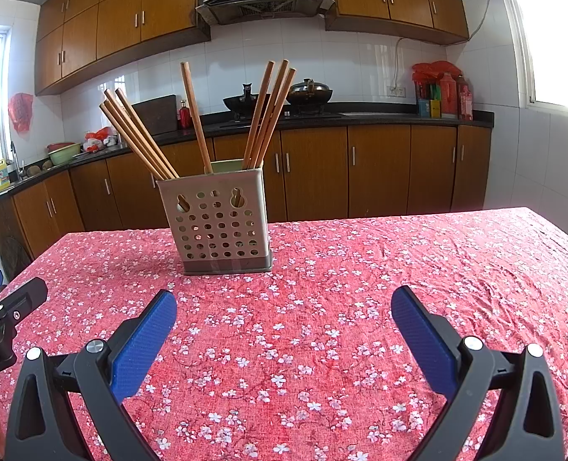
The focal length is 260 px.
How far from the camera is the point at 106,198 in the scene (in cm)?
145.7

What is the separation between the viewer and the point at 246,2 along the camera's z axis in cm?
112.3

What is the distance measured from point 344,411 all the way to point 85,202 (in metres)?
2.000

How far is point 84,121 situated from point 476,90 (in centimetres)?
338.2

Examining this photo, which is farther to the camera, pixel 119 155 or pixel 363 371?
pixel 119 155

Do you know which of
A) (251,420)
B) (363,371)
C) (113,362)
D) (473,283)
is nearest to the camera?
(113,362)

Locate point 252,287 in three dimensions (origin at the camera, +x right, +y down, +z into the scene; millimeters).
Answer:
(-40, 73, 325)

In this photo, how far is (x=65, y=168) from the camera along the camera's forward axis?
1315 mm

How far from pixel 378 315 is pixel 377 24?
1.949 meters

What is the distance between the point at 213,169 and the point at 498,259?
462mm

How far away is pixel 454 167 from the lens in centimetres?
144.8

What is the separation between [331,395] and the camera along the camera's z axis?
0.182 meters

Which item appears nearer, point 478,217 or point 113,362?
point 113,362

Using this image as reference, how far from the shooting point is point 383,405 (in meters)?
0.164

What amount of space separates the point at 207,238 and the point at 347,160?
1.267m

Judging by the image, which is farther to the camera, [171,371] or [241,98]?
[241,98]

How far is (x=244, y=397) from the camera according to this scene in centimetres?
18.5

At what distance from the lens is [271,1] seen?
1146 millimetres

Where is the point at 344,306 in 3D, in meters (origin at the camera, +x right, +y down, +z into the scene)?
(0.069, 0.087, 0.281)

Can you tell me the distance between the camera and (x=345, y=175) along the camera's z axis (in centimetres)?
147.1

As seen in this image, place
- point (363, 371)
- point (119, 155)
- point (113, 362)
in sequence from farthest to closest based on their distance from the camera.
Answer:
point (119, 155) → point (363, 371) → point (113, 362)

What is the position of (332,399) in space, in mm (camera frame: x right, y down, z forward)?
(40, 140, 178)

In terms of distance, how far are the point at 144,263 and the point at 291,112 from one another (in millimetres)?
1397
